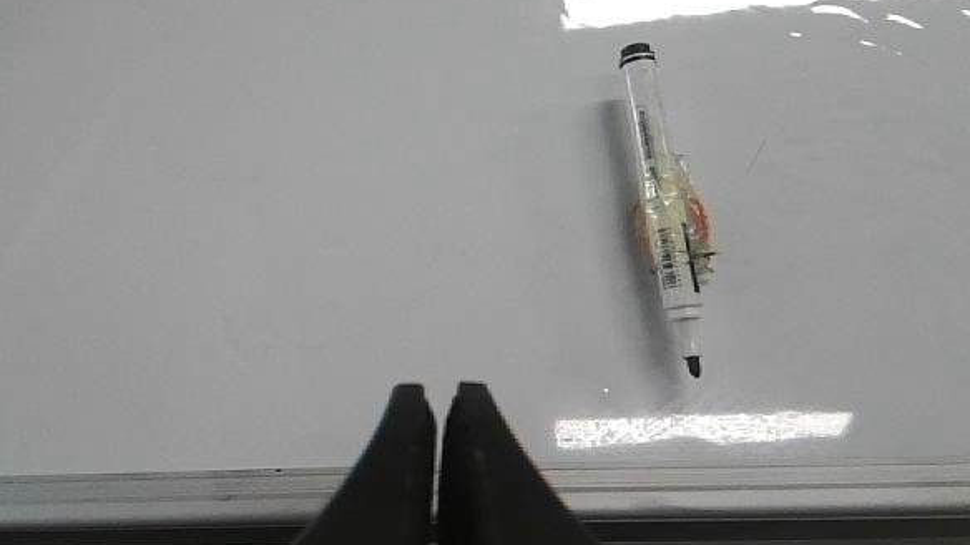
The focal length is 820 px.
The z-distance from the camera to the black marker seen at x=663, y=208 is 32.2 cm.
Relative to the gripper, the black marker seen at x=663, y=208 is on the right.
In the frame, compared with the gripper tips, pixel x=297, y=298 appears higher.
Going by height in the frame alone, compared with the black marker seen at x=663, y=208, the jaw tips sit lower.
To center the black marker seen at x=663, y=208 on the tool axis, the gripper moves 9.1 cm to the right and 4.1 cm down.
